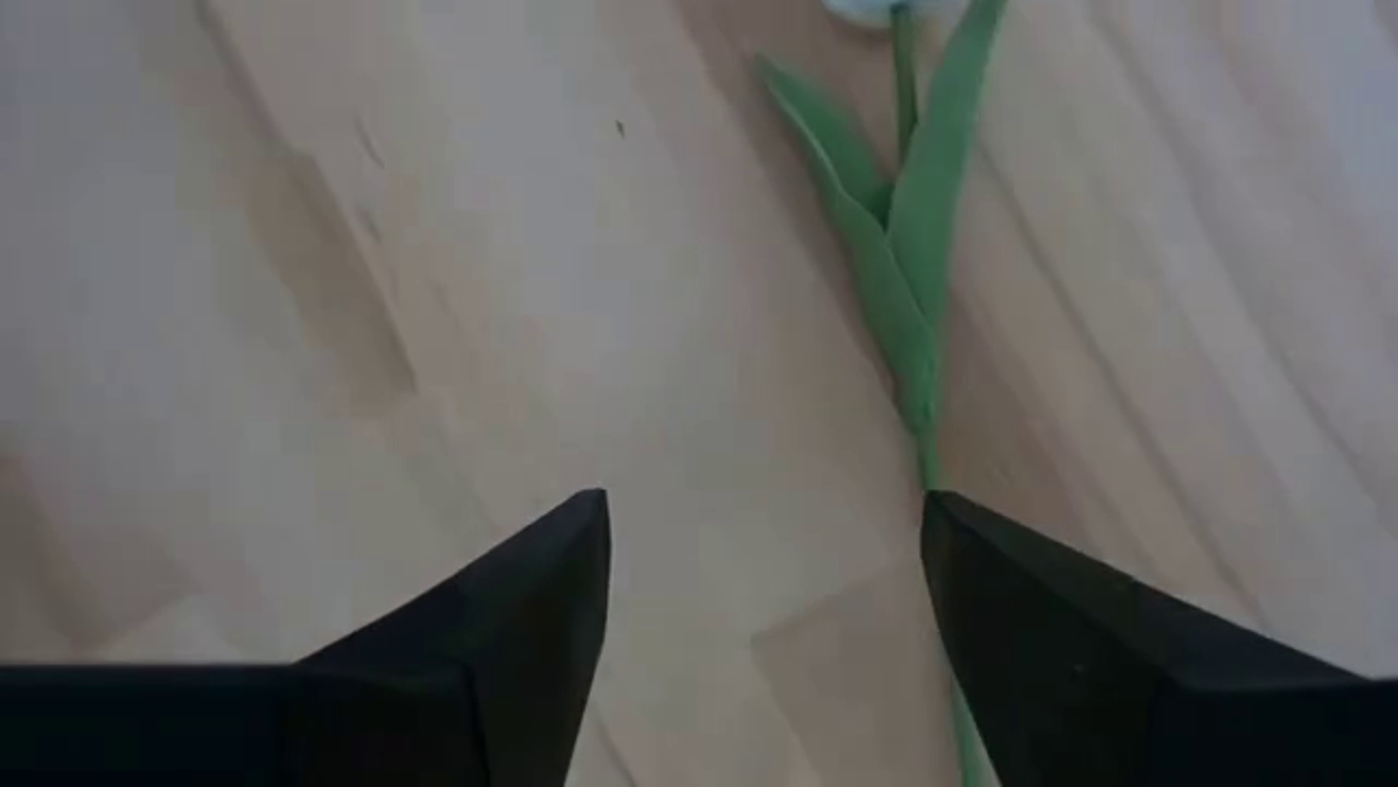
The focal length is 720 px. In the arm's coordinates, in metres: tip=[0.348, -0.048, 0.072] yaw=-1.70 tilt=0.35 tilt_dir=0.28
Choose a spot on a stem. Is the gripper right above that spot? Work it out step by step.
Stem: pixel (909, 108)
Going straight down, the gripper lands at: (789, 456)
Gap right in the image ≈ 0.030 m
Gap up in the image ≈ 0.090 m
Image right, in the arm's axes = (cos(yaw), sin(yaw)) = (cos(-1.70), sin(-1.70)) = (-0.129, -0.992)
Image up, in the arm's axes = (-sin(yaw), cos(yaw)) = (0.992, -0.129)
Move = gap right × image right + gap up × image up = 0.030 × (-0.129, -0.992) + 0.090 × (0.992, -0.129) = (0.085, -0.041) m
Target = tip + move = (0.348, -0.048) + (0.085, -0.041) = (0.433, -0.089) m
Distance to move = √(0.085² + (-0.041)²) = 0.094 m
Lined up (within 0.02 m)? 0.094 ≥ 0.02, so no
